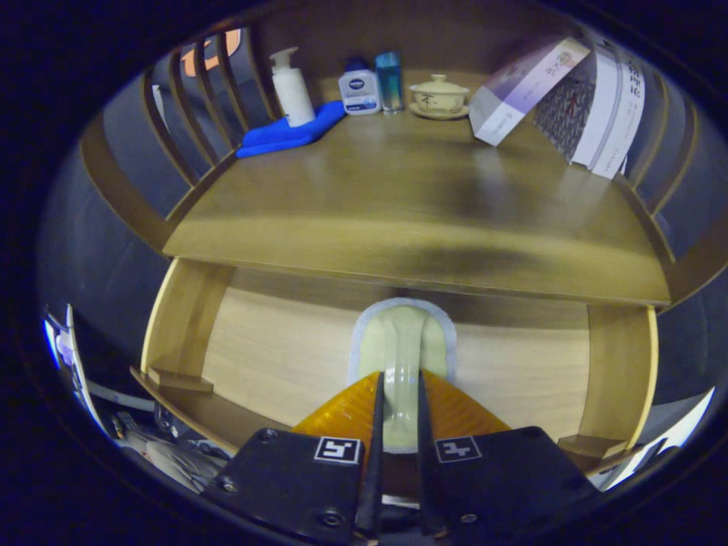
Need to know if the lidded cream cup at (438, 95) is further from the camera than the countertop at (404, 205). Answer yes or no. Yes.
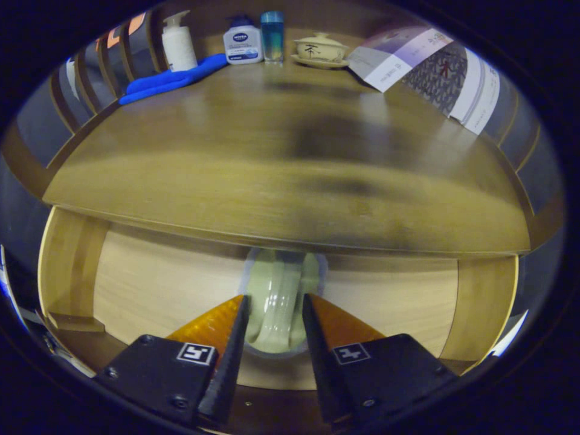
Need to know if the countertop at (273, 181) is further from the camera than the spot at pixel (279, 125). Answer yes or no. No.
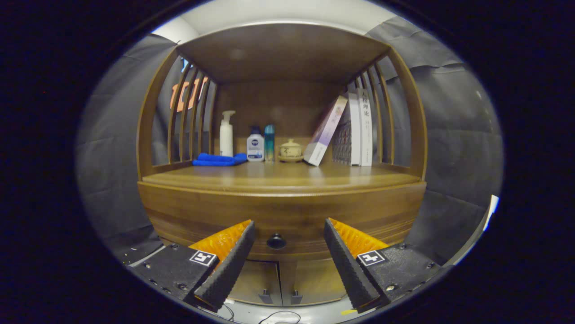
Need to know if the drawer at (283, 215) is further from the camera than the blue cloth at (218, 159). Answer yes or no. No.
